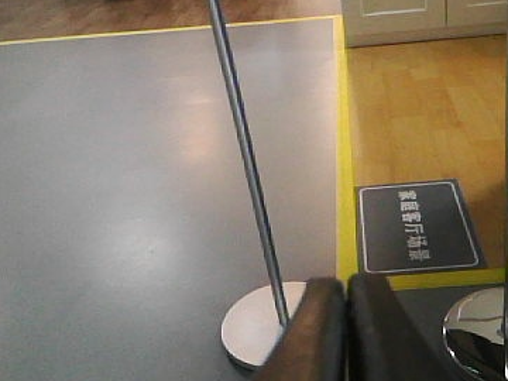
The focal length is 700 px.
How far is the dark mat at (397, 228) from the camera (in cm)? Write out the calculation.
Physical size: about 29.0 cm
Edges: (359, 232), (468, 223)
Size in pixels = sqrt((468 - 359)^2 + (232 - 223)^2) = 109 px
Distance from the camera = focal length * physical size / size in pixels = 700 * 29.0 / 109 = 186.2 cm
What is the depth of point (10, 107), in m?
2.977
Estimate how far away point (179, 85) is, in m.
3.014
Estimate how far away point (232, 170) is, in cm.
223.8
